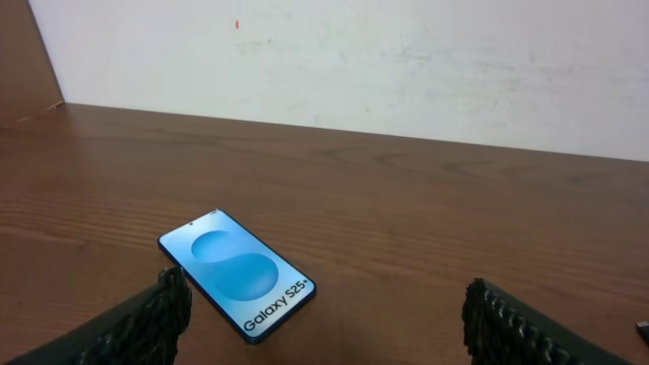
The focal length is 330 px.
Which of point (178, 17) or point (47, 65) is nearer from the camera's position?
point (178, 17)

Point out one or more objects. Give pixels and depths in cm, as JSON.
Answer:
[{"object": "white wall", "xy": [354, 61], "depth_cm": 54.9}]

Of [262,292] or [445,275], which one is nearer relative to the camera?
[262,292]

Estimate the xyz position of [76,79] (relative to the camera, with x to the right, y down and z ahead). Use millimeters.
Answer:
(-463, -191, 602)

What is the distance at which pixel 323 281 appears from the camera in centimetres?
30.9

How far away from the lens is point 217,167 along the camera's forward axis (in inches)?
18.39

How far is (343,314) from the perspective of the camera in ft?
0.92

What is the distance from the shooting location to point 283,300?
0.908 ft

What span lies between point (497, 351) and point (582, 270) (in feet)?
1.15

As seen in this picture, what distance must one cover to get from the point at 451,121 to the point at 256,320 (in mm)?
485

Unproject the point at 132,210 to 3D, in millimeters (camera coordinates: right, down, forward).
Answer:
(-224, 31, 375)

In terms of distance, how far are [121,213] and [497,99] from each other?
588 mm

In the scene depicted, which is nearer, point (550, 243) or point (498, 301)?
point (498, 301)

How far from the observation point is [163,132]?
21.79 inches

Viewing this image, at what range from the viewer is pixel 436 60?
53.9 cm

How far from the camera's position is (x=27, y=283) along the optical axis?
0.926 feet

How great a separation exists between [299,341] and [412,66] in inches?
18.11

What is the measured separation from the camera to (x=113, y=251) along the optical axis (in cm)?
32.0
